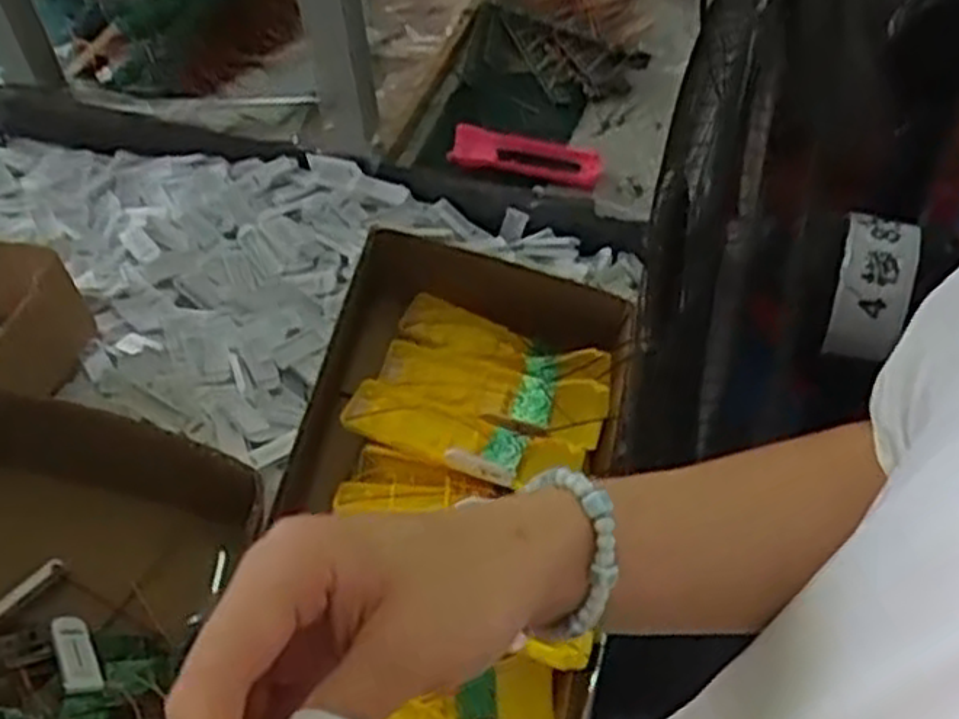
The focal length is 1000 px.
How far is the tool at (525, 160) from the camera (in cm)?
107.0
